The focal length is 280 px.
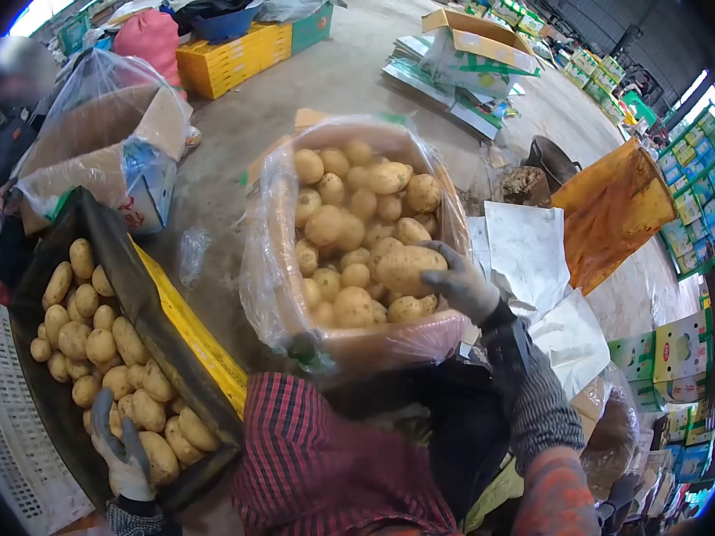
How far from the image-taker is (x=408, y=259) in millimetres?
362

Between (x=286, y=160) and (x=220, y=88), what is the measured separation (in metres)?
0.92

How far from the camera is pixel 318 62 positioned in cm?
121.3

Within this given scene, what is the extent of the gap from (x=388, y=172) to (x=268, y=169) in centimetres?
24.9

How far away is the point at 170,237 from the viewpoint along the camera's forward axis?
77.0 centimetres

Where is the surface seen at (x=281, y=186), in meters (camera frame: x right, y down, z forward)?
(-0.147, -0.157, 0.501)

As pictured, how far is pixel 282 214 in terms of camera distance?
1.585 ft

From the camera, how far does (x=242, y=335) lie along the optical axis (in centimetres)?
75.3

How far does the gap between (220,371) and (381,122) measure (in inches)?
26.56

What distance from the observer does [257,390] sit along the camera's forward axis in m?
0.34

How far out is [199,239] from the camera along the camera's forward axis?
2.513ft

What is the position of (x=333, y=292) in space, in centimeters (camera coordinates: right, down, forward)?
(-5.2, 5.1, 58.7)

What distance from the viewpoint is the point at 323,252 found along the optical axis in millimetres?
653

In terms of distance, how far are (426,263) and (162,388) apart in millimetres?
438

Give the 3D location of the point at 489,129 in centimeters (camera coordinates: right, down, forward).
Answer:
(74.8, -78.9, 129.0)

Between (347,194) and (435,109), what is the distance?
38.16 inches

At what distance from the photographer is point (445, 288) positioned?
35.8cm

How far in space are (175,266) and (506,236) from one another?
41.90 inches
